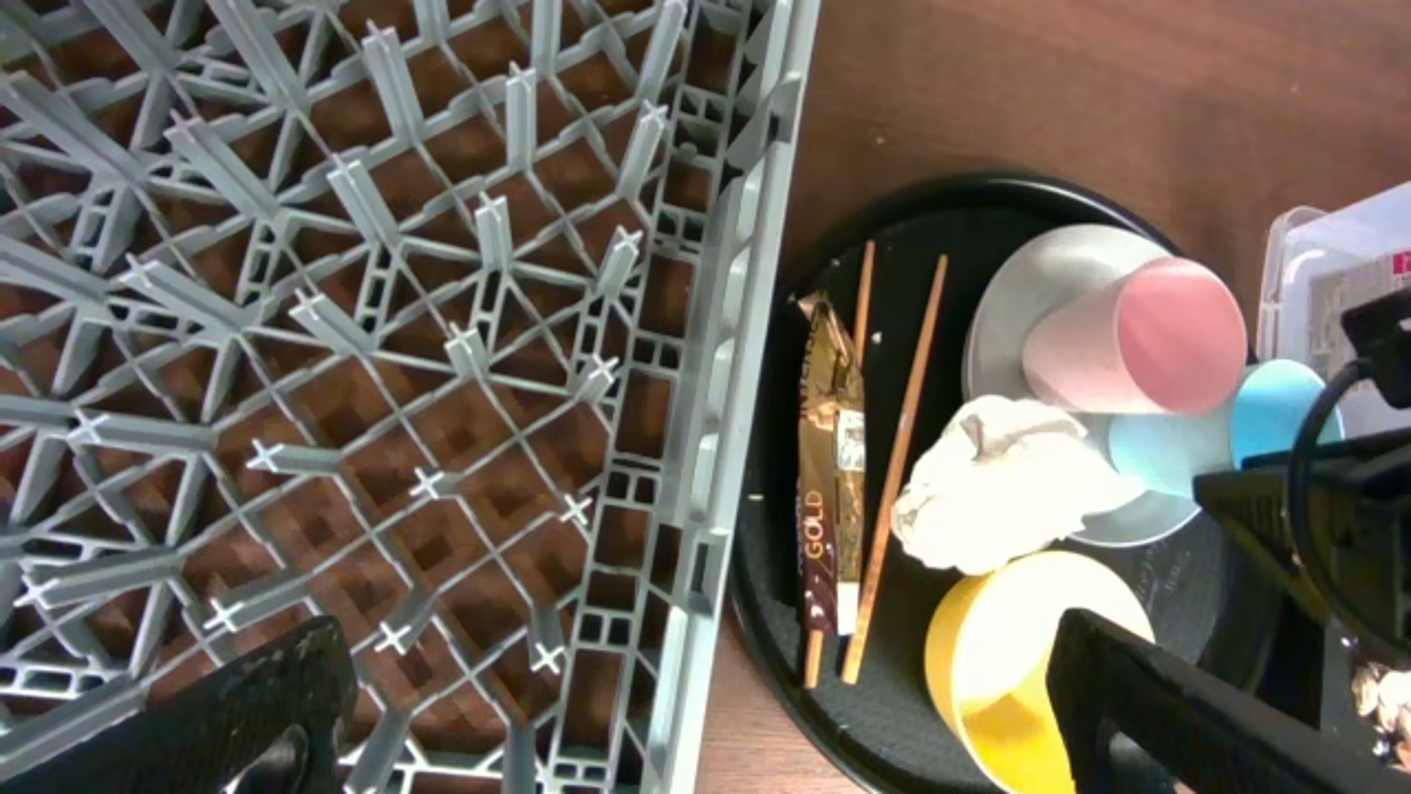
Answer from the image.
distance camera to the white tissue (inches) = 13.8
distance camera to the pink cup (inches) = 13.1
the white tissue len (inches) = 4.3
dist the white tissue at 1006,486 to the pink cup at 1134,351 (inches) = 3.4
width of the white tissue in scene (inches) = 3.0
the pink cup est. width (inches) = 2.7
